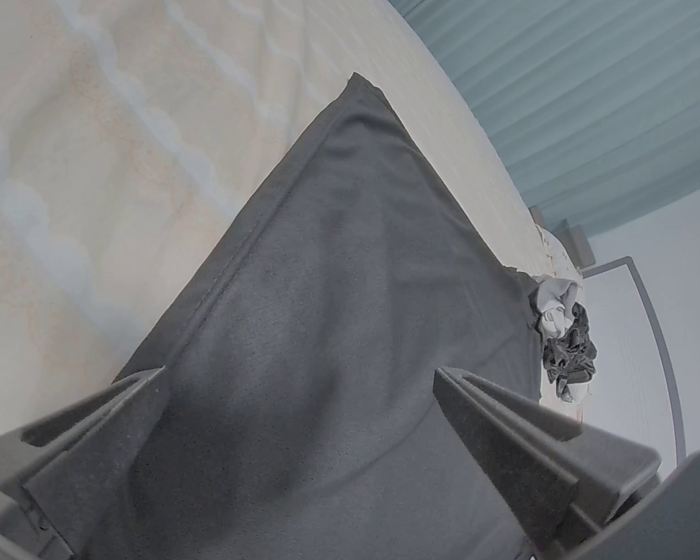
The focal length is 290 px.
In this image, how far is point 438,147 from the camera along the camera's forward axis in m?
0.433

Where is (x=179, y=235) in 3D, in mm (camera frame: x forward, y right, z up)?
(110, -73, 18)

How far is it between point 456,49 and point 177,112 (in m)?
1.596

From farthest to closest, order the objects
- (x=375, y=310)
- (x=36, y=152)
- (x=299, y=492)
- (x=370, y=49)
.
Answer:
1. (x=370, y=49)
2. (x=375, y=310)
3. (x=299, y=492)
4. (x=36, y=152)

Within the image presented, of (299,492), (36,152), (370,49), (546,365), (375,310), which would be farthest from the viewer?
(546,365)

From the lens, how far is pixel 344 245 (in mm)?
185

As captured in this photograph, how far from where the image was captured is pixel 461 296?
0.988 feet

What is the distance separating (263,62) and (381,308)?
0.669 ft

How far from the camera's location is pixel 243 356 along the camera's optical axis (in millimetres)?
118

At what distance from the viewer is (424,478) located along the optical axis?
0.190 meters

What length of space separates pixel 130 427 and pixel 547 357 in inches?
30.85

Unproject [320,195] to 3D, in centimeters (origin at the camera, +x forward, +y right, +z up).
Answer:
(18.0, -1.9, 5.4)

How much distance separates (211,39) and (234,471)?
25.4cm

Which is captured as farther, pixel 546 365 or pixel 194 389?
pixel 546 365

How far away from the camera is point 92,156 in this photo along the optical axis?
0.082 metres

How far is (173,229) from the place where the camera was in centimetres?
10.8

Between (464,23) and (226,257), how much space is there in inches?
64.44

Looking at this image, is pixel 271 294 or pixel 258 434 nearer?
pixel 258 434

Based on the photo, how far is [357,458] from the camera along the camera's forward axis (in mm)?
149

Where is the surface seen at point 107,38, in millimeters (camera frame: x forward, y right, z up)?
(85, -126, 127)

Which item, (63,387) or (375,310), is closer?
(63,387)

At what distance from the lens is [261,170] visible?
6.01 inches

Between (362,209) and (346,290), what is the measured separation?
2.70 inches
